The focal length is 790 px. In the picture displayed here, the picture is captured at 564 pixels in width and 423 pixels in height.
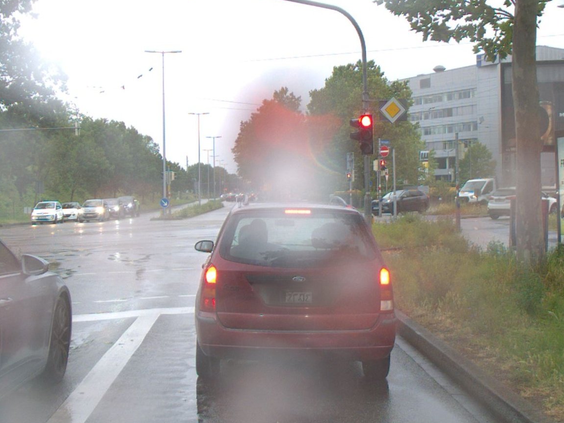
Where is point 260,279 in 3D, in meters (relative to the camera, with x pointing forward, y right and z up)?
(6.07, -0.17, -0.50)

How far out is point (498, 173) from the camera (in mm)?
7202

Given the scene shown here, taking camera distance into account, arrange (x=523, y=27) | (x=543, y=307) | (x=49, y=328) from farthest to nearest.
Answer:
(x=543, y=307)
(x=523, y=27)
(x=49, y=328)

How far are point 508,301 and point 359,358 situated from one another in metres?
4.08

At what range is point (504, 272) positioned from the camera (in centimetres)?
1081

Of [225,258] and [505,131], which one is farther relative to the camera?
[505,131]

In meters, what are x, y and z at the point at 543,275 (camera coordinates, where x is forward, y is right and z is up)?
(8.87, 2.90, -0.68)

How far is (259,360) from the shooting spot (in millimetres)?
6167

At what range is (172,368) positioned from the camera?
19.8 feet

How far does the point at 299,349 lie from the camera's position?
6.01m

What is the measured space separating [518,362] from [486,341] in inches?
39.2

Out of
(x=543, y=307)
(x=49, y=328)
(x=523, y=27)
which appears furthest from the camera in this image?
(x=543, y=307)

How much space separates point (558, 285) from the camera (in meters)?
10.2

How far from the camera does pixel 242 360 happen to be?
6158mm

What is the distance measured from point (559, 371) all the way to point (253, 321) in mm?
2900

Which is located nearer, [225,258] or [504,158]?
[225,258]

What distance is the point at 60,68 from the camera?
65.0 m

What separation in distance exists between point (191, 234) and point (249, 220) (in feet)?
1.54

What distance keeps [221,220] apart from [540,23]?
3.33 meters

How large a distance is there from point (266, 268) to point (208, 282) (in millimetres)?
460

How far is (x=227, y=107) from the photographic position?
6.16 meters

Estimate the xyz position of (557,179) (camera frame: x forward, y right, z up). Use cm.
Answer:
(705, 244, 27)

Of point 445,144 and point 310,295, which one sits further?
point 445,144
